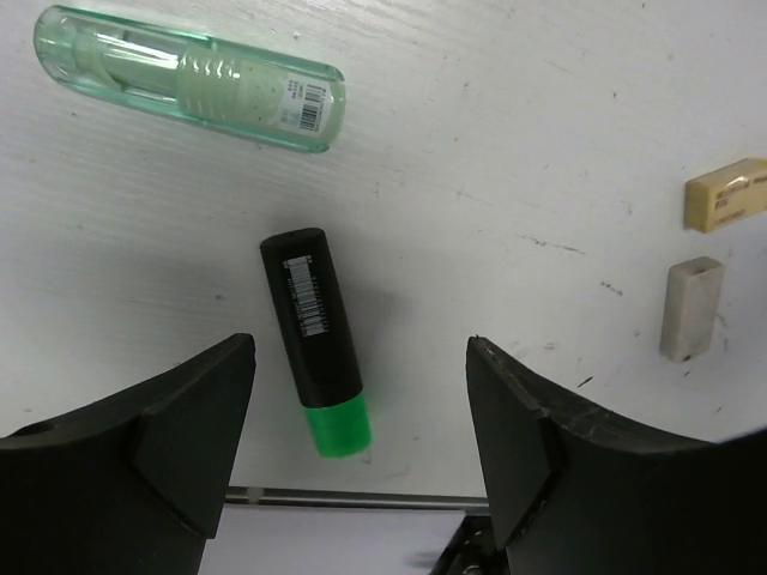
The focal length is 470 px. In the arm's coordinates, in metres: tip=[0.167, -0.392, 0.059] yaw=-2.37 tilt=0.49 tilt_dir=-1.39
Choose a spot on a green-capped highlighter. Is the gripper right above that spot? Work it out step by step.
Green-capped highlighter: pixel (314, 342)
Spot straight below the gripper: (335, 296)
Gap right in the image ≈ -0.009 m
Gap up in the image ≈ -0.018 m
Image right, in the arm's axes = (cos(yaw), sin(yaw)) = (cos(-2.37), sin(-2.37)) = (-0.717, -0.697)
Image up, in the arm's axes = (-sin(yaw), cos(yaw)) = (0.697, -0.717)
Move = gap right · image right + gap up · image up = -0.009 · (-0.717, -0.697) + (-0.018) · (0.697, -0.717) = (-0.006, 0.019) m
Target = tip + move = (0.167, -0.392) + (-0.006, 0.019) = (0.161, -0.373) m
Distance to move = √((-0.006)² + 0.019²) = 0.01992 m
Lined up (within 0.02 m)? 0.01992 < 0.02, so yes
